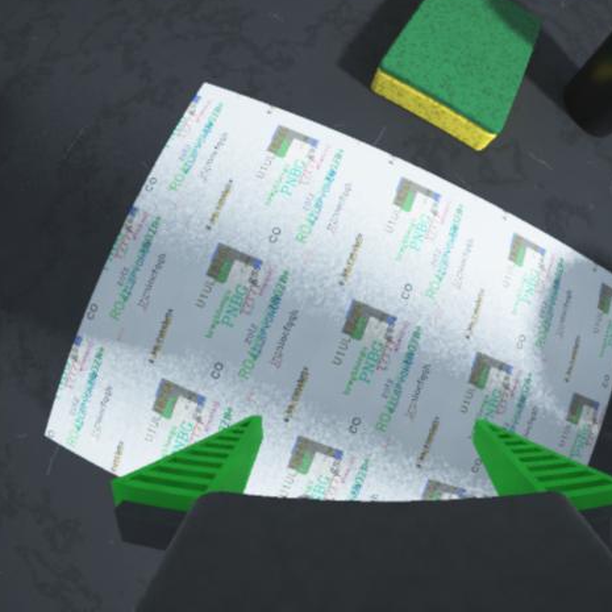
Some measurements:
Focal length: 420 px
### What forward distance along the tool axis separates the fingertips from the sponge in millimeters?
That'd be 82 mm.

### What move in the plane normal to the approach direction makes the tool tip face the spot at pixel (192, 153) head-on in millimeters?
That's 89 mm left and 115 mm up.

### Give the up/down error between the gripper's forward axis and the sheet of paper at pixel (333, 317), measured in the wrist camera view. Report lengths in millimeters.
Roughly 30 mm up.

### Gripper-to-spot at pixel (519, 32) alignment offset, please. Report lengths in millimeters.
It needs 100 mm right and 205 mm up.

